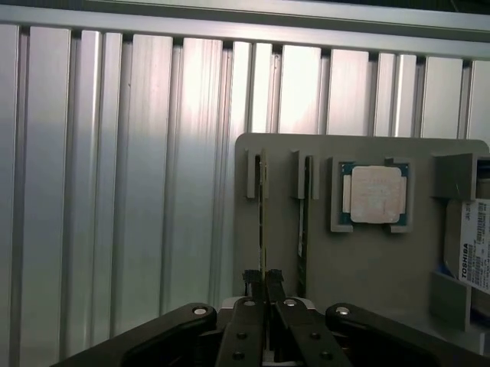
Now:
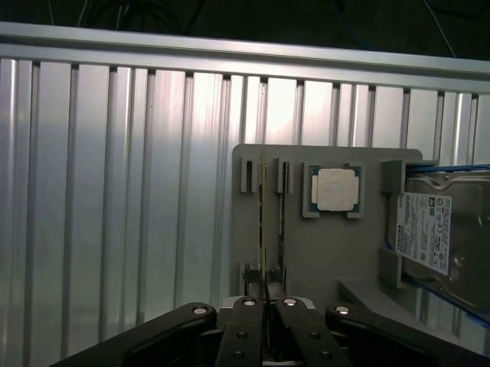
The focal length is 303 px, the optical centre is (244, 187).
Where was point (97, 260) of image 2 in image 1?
[56, 288]
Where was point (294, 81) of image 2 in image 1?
[317, 50]
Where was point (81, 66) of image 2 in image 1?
[33, 28]
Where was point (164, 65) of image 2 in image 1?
[144, 28]
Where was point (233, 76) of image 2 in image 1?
[236, 43]
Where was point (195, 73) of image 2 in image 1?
[186, 39]
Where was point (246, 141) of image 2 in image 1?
[253, 130]
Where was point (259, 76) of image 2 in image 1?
[271, 44]
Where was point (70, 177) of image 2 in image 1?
[19, 178]
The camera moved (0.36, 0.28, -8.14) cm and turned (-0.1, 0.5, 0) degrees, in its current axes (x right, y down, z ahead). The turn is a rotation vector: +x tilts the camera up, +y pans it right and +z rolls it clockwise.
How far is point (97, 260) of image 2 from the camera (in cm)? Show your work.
In image 1: (56, 288)
Lens distortion: small
With the camera's turn undone = (56, 288) rotated by (0.1, -0.5, 0) degrees = (52, 288)
Shift in x = 52 − 97 = -45 px
Pixels from centre = 52 − 244 = -192 px
Depth = (focal length × move right − pixels from centre × move ahead) / shift = (303 × 0.36 − (-192) × (-8.14)) / (-45) = (109.08 − 1562.88) / (-45) = -1453.8 / (-45) = 32.3 cm
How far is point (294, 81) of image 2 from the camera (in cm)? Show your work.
In image 1: (317, 50)
Lens distortion: small
With the camera's turn undone = (317, 50) rotated by (0.1, -0.5, 0) degrees = (314, 50)
Shift in y = 50 − 81 = -31 px
Pixels from centre = 50 − 187 = -137 px
Depth = (focal length × move down − pixels from centre × move ahead) / shift = (303 × 0.28 − (-137) × (-8.14)) / (-31) = (84.84 − 1115.18) / (-31) = -1030.34 / (-31) = 33.2 cm
